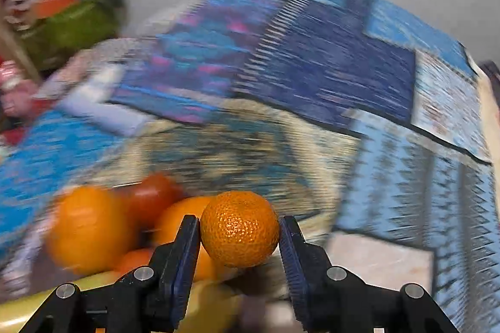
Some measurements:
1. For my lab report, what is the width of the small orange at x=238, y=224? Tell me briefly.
It measures about 0.032 metres.
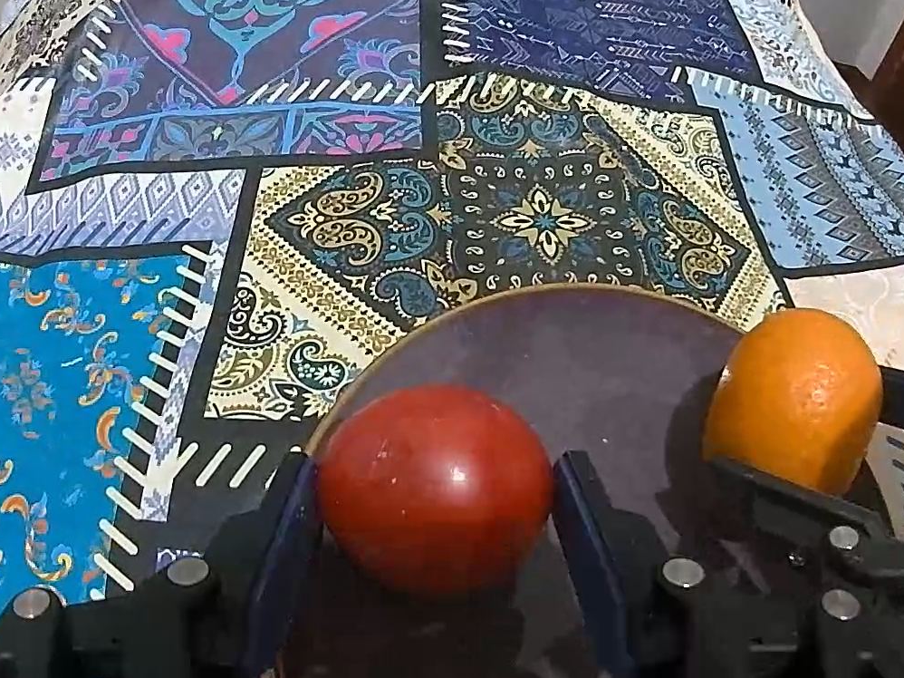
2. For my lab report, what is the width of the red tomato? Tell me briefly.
It measures about 0.046 metres.
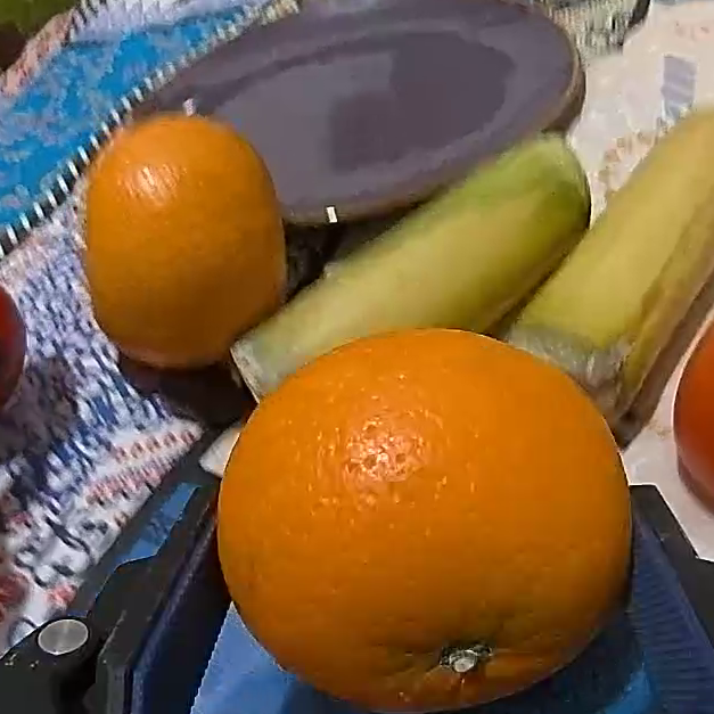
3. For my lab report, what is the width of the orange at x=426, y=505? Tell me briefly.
It measures about 0.061 metres.
